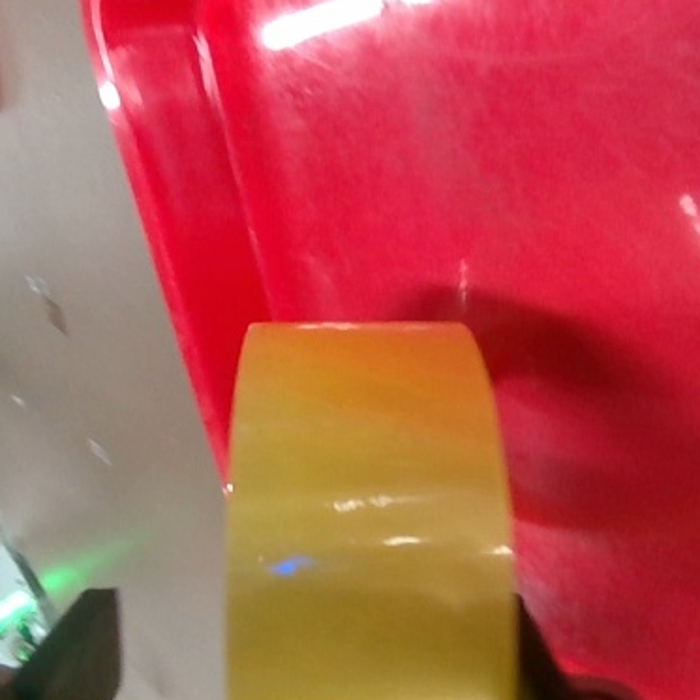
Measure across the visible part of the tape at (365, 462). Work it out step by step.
Actual size ~ 4.7 cm
Opposite edges: (228, 564), (513, 561)
Apparent size = sqrt((513 - 228)**2 + (564 - 561)**2) = 285 px
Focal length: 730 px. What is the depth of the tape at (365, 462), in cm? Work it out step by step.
Distance from the camera = focal length * actual size / apparent size = 730 * 4.7 / 285 = 12.0 cm
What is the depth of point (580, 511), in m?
0.190
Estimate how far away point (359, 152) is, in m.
0.203
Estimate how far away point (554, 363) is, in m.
0.178
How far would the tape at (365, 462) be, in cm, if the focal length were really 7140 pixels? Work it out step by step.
Distance from the camera = focal length * actual size / apparent size = 7140 * 4.7 / 285 = 117.7 cm
